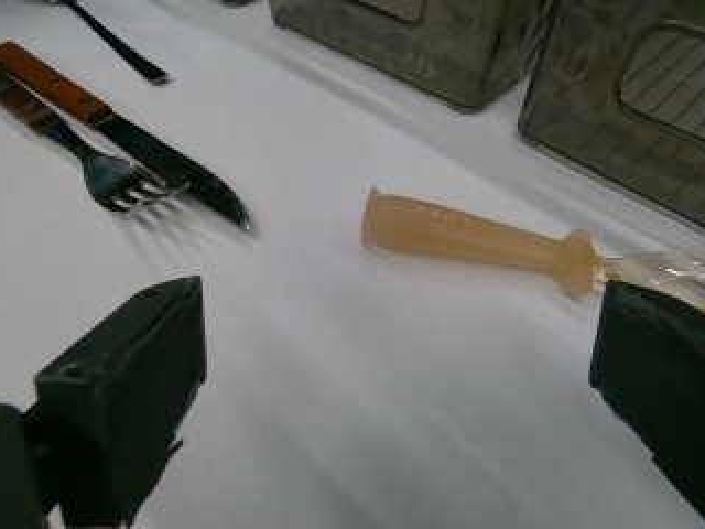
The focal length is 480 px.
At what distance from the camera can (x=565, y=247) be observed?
16.4 cm

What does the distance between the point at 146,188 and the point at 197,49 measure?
120 millimetres

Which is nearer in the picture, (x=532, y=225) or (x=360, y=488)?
(x=360, y=488)

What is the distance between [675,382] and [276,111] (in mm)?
201

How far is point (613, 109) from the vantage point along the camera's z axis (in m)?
0.176

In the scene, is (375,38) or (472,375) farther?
(375,38)

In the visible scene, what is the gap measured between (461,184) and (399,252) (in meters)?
0.045

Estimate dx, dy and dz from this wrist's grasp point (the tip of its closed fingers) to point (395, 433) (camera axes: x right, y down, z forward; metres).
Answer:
(0.004, 0.040, 0.019)

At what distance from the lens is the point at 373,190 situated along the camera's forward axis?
17.3 cm

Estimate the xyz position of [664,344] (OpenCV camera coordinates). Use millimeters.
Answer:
(49, 13, 75)

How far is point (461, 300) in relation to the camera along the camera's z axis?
15.9 centimetres

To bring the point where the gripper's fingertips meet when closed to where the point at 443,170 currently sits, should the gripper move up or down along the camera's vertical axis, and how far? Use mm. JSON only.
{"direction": "up", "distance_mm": 46}

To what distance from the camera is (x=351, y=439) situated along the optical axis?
13.1 centimetres

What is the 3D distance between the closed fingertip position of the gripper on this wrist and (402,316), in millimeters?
45

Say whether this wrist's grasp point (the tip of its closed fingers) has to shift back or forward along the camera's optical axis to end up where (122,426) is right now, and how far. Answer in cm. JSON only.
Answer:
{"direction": "back", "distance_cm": 5.1}

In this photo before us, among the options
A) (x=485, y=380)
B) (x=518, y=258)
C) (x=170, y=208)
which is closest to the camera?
(x=485, y=380)

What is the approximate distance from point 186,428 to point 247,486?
24 mm

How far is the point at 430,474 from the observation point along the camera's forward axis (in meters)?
0.124

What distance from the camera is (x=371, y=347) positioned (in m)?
0.149

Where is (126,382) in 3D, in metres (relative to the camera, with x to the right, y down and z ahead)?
(-0.030, 0.016, 0.063)

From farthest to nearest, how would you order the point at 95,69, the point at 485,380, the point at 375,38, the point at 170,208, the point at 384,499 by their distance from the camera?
the point at 95,69 → the point at 375,38 → the point at 170,208 → the point at 485,380 → the point at 384,499

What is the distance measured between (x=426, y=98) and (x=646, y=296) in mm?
176

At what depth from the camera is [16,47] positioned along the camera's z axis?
254mm

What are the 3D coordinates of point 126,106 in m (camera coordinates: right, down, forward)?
(-0.111, -0.078, 0.235)

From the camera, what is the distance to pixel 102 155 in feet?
0.670

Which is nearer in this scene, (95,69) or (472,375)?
(472,375)

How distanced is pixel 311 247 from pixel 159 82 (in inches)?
5.66
